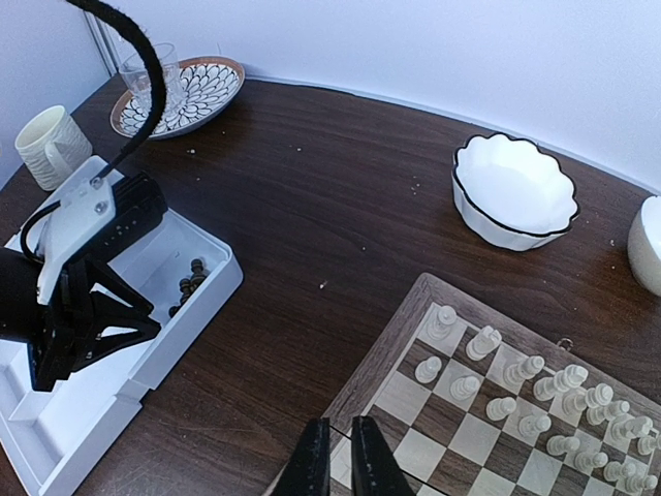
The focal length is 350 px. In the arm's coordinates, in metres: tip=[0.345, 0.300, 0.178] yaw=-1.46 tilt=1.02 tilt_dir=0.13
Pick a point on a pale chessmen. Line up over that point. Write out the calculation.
Pale chessmen: pixel (570, 377)
Spot straight below the gripper: (349, 448)
Error right in the picture ≈ 0.146 m
Error up in the picture ≈ 0.024 m
Picture right, in the arm's axes = (cos(yaw), sin(yaw)) = (cos(-1.46), sin(-1.46)) = (0.111, -0.994)
Picture up, in the arm's axes = (-sin(yaw), cos(yaw)) = (0.994, 0.111)
Move = error right × picture right + error up × picture up = 0.146 × (0.111, -0.994) + 0.024 × (0.994, 0.111) = (0.040, -0.142) m
Goal = tip + move = (0.345, 0.300) + (0.040, -0.142) = (0.385, 0.158) m
Distance to move = √(0.040² + (-0.142)²) = 0.148 m
Lined up before moving (within 0.02 m)? 0.148 ≥ 0.02, so no
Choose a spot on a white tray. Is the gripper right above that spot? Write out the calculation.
White tray: pixel (56, 434)
Spot straight below the gripper: (349, 448)
Error right in the picture ≈ -0.267 m
Error up in the picture ≈ -0.024 m (measured parallel to the ground, though from here the point appears above the landing spot)
Picture right, in the arm's axes = (cos(yaw), sin(yaw)) = (cos(-1.46), sin(-1.46)) = (0.111, -0.994)
Picture up, in the arm's axes = (-sin(yaw), cos(yaw)) = (0.994, 0.111)
Move = error right × picture right + error up × picture up = -0.267 × (0.111, -0.994) + (-0.024) × (0.994, 0.111) = (-0.053, 0.263) m
Goal = tip + move = (0.345, 0.300) + (-0.053, 0.263) = (0.292, 0.563) m
Distance to move = √((-0.053)² + 0.263²) = 0.268 m
Lined up (within 0.02 m)? 0.268 ≥ 0.02, so no
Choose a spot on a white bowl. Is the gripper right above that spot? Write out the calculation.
White bowl: pixel (514, 193)
Spot straight below the gripper: (349, 448)
Error right in the picture ≈ 0.189 m
Error up in the picture ≈ 0.238 m
Picture right, in the arm's axes = (cos(yaw), sin(yaw)) = (cos(-1.46), sin(-1.46)) = (0.111, -0.994)
Picture up, in the arm's axes = (-sin(yaw), cos(yaw)) = (0.994, 0.111)
Move = error right × picture right + error up × picture up = 0.189 × (0.111, -0.994) + 0.238 × (0.994, 0.111) = (0.258, -0.161) m
Goal = tip + move = (0.345, 0.300) + (0.258, -0.161) = (0.603, 0.139) m
Distance to move = √(0.258² + (-0.161)²) = 0.304 m
Lined up (within 0.02 m)? 0.304 ≥ 0.02, so no
